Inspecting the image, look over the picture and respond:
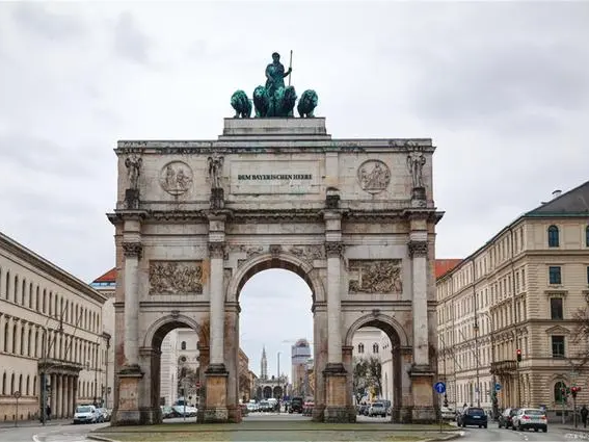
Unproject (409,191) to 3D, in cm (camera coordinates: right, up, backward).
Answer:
(611, 154, -5388)

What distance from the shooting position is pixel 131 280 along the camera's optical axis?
173 feet

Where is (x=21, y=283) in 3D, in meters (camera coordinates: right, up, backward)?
(-19.32, -4.41, -71.47)

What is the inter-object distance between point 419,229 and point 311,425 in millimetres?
12058

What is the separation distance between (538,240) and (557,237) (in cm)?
143

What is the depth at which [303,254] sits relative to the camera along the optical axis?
176 feet

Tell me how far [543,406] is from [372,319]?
24.5 metres

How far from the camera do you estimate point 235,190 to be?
177 ft

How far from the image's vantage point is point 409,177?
53.9 metres

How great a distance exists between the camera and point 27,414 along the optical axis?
73.3m

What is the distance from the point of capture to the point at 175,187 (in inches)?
2129

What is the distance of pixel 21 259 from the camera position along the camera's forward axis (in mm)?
71346

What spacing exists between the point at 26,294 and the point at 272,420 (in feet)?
79.3

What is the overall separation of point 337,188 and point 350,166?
4.86ft

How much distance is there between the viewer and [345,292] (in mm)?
53233

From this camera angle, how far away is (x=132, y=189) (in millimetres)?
53161

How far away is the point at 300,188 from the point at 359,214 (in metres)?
3.46

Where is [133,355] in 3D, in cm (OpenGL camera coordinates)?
(-833, -694, -5238)
